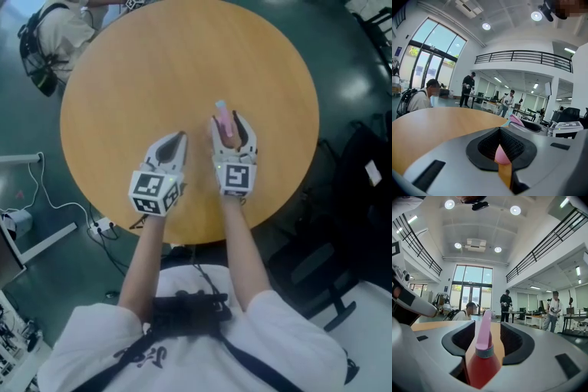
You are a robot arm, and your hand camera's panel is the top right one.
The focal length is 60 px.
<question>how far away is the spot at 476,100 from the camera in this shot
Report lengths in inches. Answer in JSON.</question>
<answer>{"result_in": 189.5}</answer>
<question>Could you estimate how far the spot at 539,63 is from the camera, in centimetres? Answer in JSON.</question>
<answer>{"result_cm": 158.9}</answer>
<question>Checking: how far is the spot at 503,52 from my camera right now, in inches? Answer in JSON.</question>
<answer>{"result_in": 98.2}</answer>
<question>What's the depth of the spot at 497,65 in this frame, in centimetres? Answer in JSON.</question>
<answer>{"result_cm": 256.0}</answer>
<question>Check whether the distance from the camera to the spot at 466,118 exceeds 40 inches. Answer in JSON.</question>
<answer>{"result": false}</answer>
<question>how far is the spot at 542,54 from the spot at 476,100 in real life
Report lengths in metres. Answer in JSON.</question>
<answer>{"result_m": 5.114}</answer>
